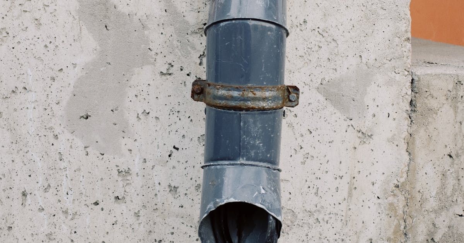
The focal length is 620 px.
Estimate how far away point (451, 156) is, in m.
1.202
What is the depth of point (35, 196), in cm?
108.1
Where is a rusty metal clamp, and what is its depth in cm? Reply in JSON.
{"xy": [245, 96], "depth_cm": 86.7}
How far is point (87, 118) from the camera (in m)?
1.079
